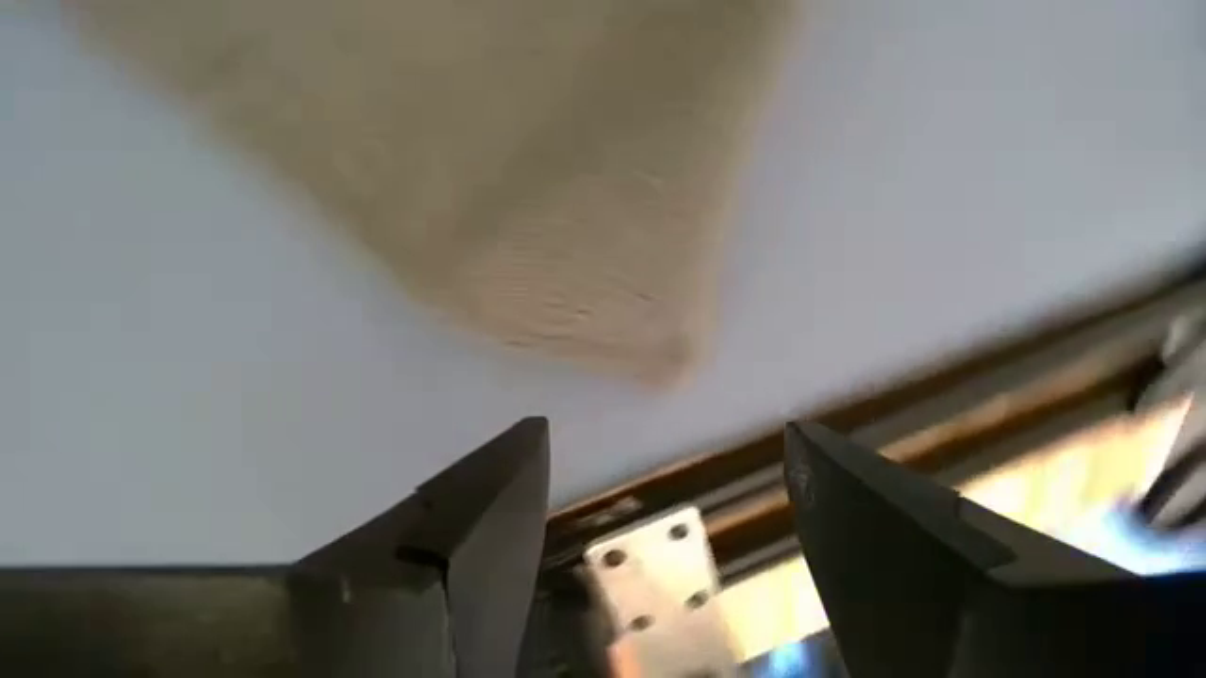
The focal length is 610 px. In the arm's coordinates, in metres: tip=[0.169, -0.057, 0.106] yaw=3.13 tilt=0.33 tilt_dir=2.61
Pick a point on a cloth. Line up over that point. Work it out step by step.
Cloth: pixel (513, 132)
Going straight down, the gripper lands at: (522, 211)
Offset right in the picture ≈ -0.001 m
Offset up in the picture ≈ 0.029 m
Picture right, in the arm's axes = (cos(yaw), sin(yaw)) = (cos(3.13), sin(3.13)) = (-1.000, 0.012)
Picture up, in the arm's axes = (-sin(yaw), cos(yaw)) = (-0.012, -1.000)
Move = offset right * picture right + offset up * picture up = -0.001 * (-1.000, 0.012) + 0.029 * (-0.012, -1.000) = (0.001, -0.029) m
Goal = tip + move = (0.169, -0.057) + (0.001, -0.029) = (0.170, -0.086) m
Distance to move = sqrt(0.001^2 + (-0.029)^2) = 0.029 m
Lined up before moving (within 0.02 m)? 0.029 >= 0.02, so no
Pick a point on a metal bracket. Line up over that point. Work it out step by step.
Metal bracket: pixel (651, 567)
Going straight down, the gripper lands at: (522, 211)
Offset right in the picture ≈ 0.051 m
Offset up in the picture ≈ -0.187 m
Picture right, in the arm's axes = (cos(yaw), sin(yaw)) = (cos(3.13), sin(3.13)) = (-1.000, 0.012)
Picture up, in the arm's axes = (-sin(yaw), cos(yaw)) = (-0.012, -1.000)
Move = offset right * picture right + offset up * picture up = 0.051 * (-1.000, 0.012) + (-0.187) * (-0.012, -1.000) = (-0.049, 0.188) m
Goal = tip + move = (0.169, -0.057) + (-0.049, 0.188) = (0.120, 0.131) m
Distance to move = sqrt((-0.049)^2 + 0.188^2) = 0.194 m
Lined up before moving (within 0.02 m)? 0.194 >= 0.02, so no
